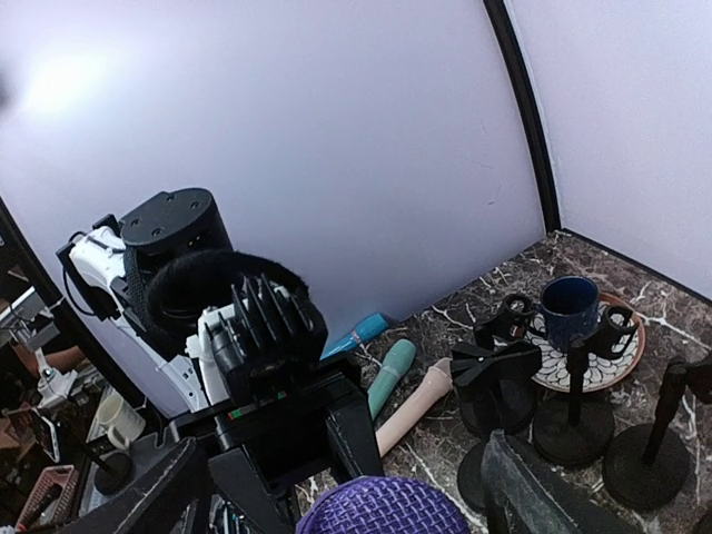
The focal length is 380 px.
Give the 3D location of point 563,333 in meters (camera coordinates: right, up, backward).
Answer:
(0.304, -0.091, -0.468)

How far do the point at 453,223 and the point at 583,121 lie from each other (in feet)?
1.102

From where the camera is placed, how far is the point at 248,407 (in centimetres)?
16.4

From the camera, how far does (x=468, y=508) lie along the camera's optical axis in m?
0.380

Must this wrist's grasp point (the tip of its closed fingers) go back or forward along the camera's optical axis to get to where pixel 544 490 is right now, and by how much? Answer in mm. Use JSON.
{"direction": "back", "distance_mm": 29}

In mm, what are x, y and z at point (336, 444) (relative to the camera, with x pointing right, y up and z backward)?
(-4, -78, -156)

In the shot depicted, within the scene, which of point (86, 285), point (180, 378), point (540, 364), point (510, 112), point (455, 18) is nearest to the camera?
point (540, 364)

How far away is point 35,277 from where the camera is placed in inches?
21.55

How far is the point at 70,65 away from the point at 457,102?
704 mm

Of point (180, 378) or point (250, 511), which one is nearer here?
point (250, 511)

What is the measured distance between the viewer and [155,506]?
0.214 ft

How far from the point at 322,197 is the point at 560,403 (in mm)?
505

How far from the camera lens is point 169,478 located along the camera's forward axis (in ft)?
0.242

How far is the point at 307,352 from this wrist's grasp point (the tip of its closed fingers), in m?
0.047

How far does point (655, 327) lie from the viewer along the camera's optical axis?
0.448 metres

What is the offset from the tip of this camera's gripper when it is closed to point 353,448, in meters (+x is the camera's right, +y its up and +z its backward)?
(0.003, -0.026, -0.059)

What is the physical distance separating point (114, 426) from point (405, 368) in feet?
2.127

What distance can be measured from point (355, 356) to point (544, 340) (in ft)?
1.141

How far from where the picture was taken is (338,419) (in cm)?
16.0

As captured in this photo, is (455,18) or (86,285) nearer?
(86,285)

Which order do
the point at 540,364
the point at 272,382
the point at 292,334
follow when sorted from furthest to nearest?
the point at 540,364
the point at 272,382
the point at 292,334

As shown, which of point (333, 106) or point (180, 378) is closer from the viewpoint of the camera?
point (180, 378)

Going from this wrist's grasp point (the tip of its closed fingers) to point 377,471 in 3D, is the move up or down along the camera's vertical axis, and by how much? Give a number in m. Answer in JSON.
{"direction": "down", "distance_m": 0.035}

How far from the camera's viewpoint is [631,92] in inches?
17.17

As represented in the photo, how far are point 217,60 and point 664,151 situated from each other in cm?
72.8

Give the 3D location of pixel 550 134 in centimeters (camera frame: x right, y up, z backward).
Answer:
(42.7, 27.9, -68.6)

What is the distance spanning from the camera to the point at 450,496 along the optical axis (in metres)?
0.405
